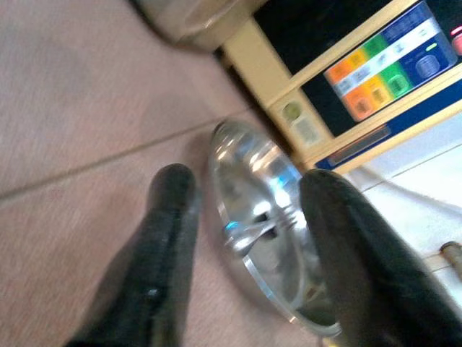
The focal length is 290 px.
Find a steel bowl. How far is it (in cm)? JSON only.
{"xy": [260, 231], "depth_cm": 22.2}
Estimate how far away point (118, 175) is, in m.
0.148
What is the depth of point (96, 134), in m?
0.150
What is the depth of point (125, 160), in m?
0.156
